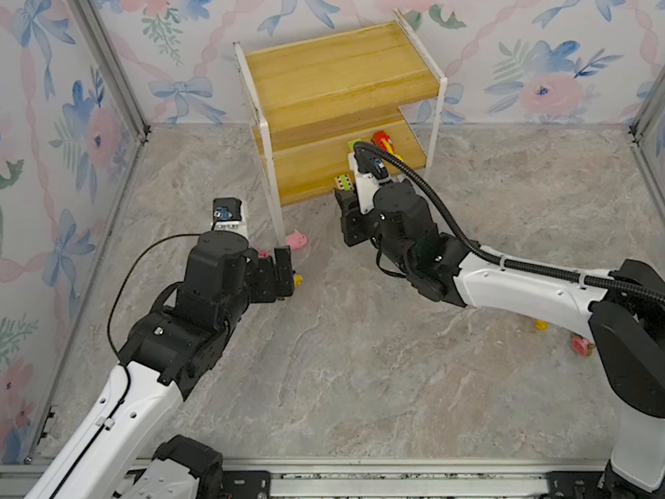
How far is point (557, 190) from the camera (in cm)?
112.7
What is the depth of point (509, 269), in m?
0.60
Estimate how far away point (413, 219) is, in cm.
64.7
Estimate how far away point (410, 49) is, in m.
0.89
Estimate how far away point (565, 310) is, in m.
0.53
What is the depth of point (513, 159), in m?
1.18
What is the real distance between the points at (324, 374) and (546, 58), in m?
0.79
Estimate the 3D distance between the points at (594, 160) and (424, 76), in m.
0.55
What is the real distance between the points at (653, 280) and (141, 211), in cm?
93.7
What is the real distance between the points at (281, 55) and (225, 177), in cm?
37.0
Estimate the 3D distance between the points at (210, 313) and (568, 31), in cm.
90.1
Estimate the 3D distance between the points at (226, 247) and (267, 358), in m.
0.40
